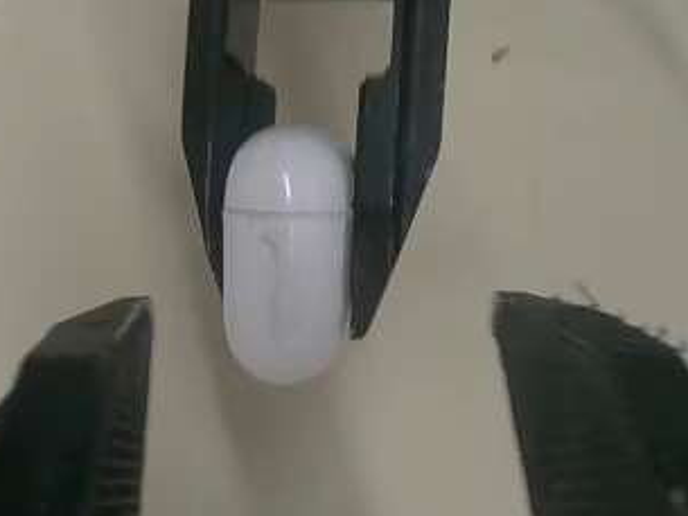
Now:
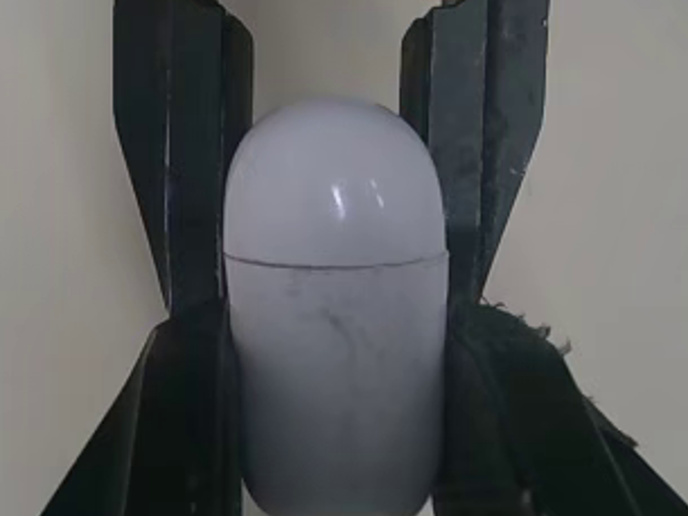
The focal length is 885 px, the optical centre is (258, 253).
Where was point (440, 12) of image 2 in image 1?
moved
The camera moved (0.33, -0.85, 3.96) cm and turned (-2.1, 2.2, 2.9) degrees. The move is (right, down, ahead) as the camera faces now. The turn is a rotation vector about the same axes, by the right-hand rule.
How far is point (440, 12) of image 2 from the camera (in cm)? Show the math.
In image 1: it moved, so can't triangulate
Depth ≈ 10.6 cm
